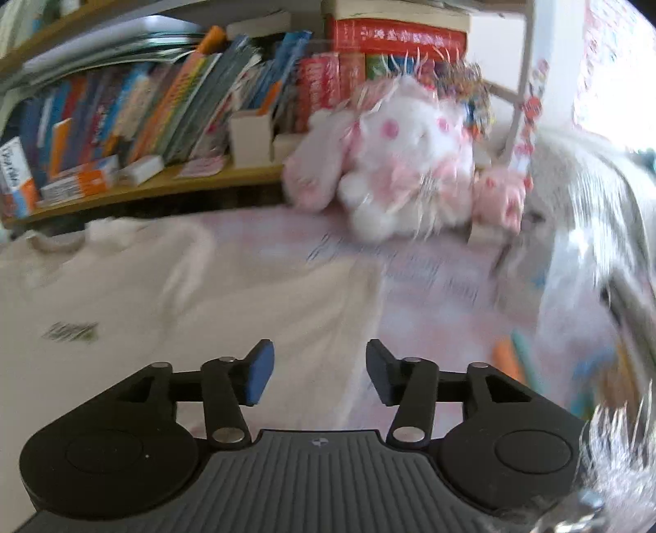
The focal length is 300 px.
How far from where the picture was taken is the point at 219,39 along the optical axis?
1.092ft

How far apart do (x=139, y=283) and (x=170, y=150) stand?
0.778 ft

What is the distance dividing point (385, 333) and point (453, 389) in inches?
6.69

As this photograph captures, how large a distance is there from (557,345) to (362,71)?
0.424 meters

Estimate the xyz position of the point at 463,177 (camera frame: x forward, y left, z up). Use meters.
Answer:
(0.306, -0.166, 0.107)

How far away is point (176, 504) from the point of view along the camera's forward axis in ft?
0.115

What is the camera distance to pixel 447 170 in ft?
0.973

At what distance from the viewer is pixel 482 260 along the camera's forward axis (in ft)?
1.026

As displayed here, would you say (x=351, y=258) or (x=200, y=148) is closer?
(x=351, y=258)

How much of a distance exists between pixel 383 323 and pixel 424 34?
1.308 feet

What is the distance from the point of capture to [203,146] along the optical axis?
409 millimetres

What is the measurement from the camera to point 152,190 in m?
0.378

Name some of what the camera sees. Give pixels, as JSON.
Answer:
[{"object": "crinkly plastic bag", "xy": [595, 287]}]

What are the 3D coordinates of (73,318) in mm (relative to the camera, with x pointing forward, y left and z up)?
(249, 263, -50)

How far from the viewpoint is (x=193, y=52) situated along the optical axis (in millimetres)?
315

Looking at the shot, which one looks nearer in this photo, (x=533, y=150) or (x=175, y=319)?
(x=175, y=319)

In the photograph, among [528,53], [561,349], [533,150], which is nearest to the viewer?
[561,349]

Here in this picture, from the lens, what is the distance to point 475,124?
14.68 inches
